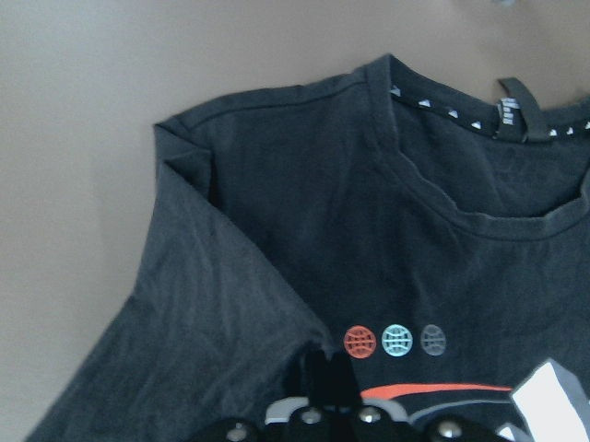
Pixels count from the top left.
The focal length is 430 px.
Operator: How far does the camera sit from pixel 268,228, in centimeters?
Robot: Roughly 26.6 centimeters.
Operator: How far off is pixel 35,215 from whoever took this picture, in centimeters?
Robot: Roughly 24.5 centimeters.
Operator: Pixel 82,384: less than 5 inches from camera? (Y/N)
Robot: N.
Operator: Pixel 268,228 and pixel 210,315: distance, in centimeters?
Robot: Roughly 6.8 centimeters.
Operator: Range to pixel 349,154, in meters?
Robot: Roughly 0.284 meters.
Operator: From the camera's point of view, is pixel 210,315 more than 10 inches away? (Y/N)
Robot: N.
